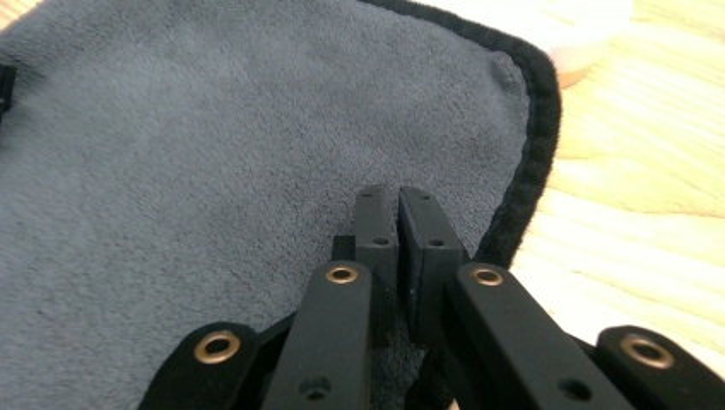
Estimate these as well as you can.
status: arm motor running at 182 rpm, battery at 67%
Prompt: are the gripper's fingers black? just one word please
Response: yes

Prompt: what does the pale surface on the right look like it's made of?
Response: it looks like it's made of light wood.

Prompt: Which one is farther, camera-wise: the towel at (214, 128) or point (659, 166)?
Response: point (659, 166)

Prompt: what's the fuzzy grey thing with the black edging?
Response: it's a cloth, like a small towel.

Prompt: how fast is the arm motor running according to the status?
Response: 182 rpm

